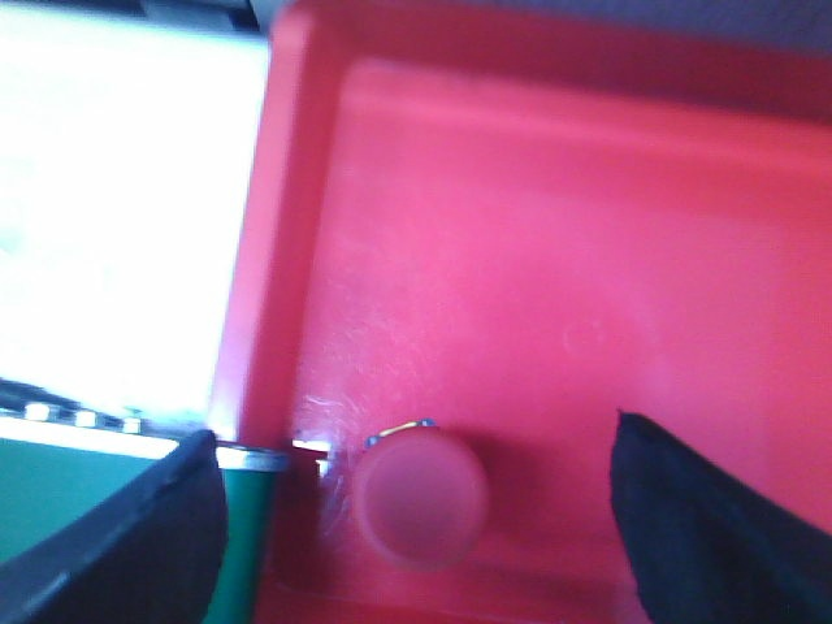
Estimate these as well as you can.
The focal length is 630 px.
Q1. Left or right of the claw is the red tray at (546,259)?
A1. Right.

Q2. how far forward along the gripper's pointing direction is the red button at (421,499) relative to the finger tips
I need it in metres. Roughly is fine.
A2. 0.05m.

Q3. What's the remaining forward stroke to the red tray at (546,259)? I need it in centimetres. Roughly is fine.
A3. 16cm.

